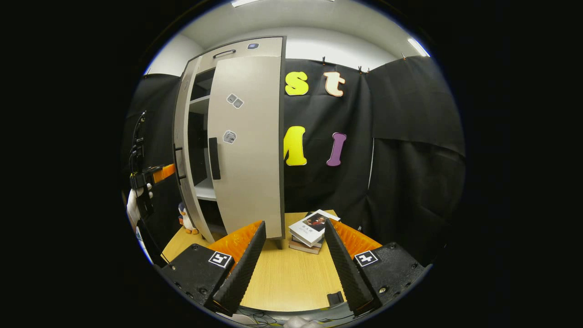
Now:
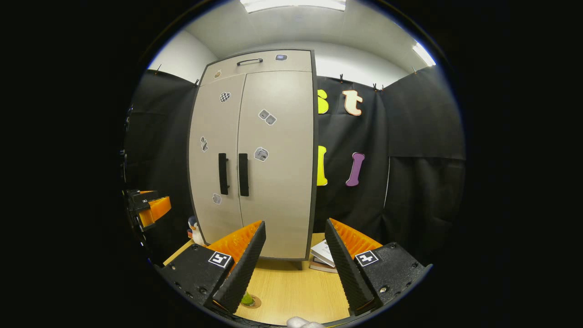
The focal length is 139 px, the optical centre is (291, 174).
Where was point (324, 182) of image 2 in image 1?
[303, 162]
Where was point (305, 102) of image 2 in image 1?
[272, 86]
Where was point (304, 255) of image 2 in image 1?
[280, 234]
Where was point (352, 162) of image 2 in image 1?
[332, 142]
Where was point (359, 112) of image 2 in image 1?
[340, 93]
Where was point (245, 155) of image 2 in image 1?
[214, 139]
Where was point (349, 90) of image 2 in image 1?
[331, 72]
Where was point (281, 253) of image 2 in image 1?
hidden
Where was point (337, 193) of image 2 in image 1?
[318, 173]
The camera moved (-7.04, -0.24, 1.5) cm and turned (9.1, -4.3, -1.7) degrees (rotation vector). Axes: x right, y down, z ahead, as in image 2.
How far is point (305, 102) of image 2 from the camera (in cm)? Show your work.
In image 1: (272, 86)
Lens distortion: too large to triangulate
Depth ~ 38.4 cm
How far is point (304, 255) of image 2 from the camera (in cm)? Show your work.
In image 1: (280, 234)
Lens distortion: too large to triangulate
Depth ~ 46.6 cm
